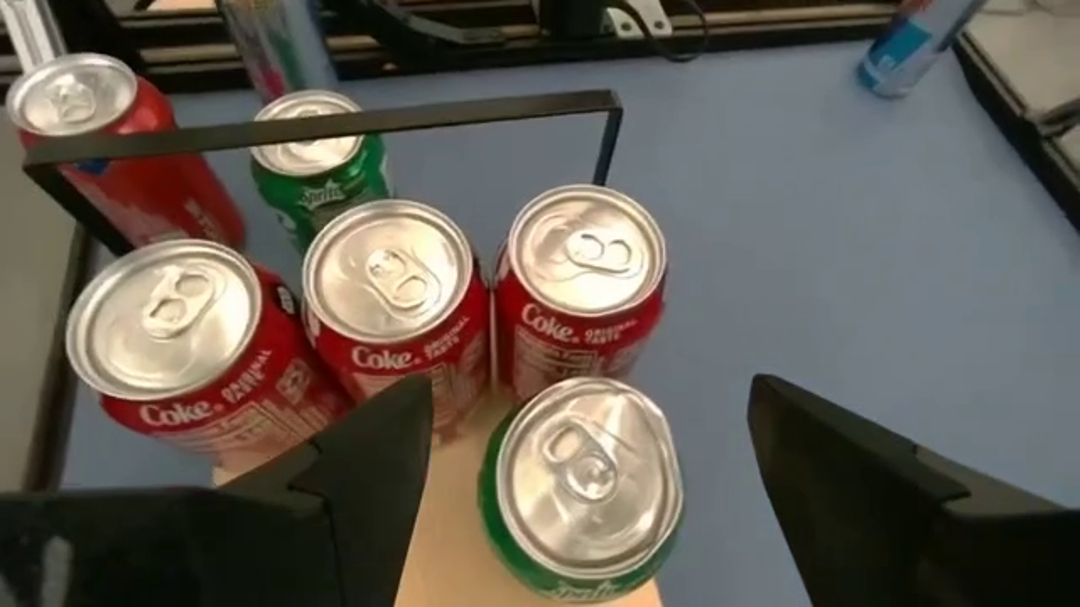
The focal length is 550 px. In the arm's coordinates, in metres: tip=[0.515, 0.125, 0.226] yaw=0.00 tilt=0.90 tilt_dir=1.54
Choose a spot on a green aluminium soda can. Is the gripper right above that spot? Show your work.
Green aluminium soda can: at (579, 491)
Going straight down, the gripper lands at: (580, 465)
Offset right in the image ≈ 0.000 m
Offset up in the image ≈ -0.006 m
Image right, in the arm's axes = (cos(yaw), sin(yaw)) = (cos(0.00), sin(0.00)) = (1.000, 0.000)
Image up, in the arm's axes = (-sin(yaw), cos(yaw)) = (0.000, 1.000)
Move = offset right * image right + offset up * image up = 0.000 * (1.000, 0.000) + (-0.006) * (0.000, 1.000) = (0.000, -0.006) m
Goal = tip + move = (0.515, 0.125) + (0.000, -0.006) = (0.515, 0.119) m
Distance to move = sqrt(0.000^2 + (-0.006)^2) = 0.006 m
Lined up (within 0.02 m)? 0.006 < 0.02, so yes
